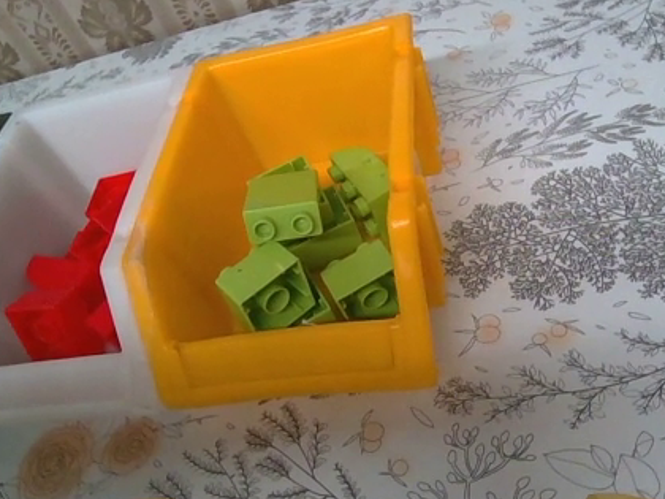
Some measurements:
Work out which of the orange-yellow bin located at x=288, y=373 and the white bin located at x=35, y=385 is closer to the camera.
The orange-yellow bin
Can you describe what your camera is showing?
A yellow-orange bin holding green toy blocks sits next to a white bin with red blocks, on a surface with a botanical print.
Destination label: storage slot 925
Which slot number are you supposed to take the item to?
It should go to storage slot 925.
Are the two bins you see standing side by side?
Yes, they are.
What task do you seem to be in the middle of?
It looks like toy blocks are being sorted into bins by colour.
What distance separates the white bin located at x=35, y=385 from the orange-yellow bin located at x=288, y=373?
~12.3cm
